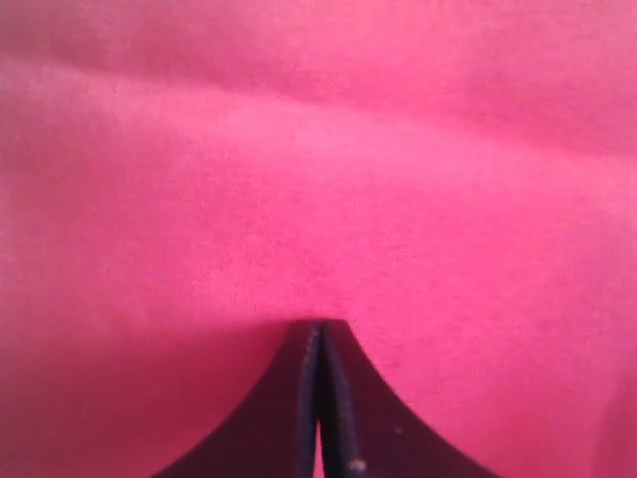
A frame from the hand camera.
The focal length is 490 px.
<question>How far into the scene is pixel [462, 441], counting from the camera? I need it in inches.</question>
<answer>From the lens, pixel [462, 441] is about 4.9 in away.</answer>
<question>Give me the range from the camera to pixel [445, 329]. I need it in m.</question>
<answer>In camera coordinates, pixel [445, 329] has a depth of 0.120 m.</answer>
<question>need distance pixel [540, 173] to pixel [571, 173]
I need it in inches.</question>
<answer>In the real scene, pixel [540, 173] and pixel [571, 173] are separated by 0.3 in, point to point.</answer>
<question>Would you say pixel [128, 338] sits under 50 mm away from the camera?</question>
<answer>No.</answer>
